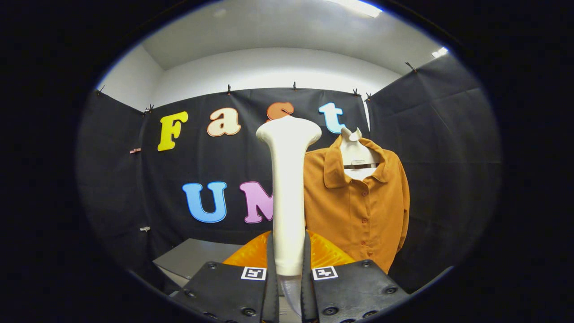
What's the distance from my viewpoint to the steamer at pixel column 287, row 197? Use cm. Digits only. 12.8
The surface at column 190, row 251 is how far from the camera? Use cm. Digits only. 38.8
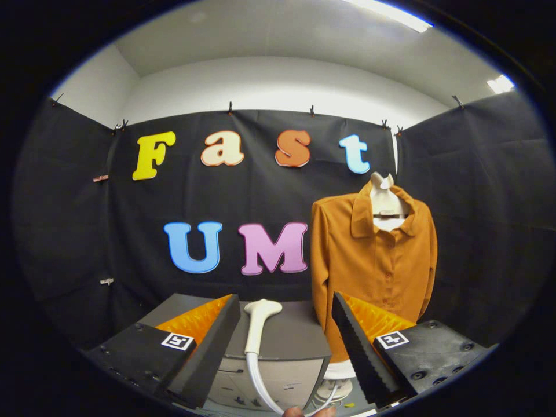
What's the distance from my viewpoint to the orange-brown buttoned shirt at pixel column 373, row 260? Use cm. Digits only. 45.1
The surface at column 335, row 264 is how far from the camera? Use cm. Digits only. 44.5
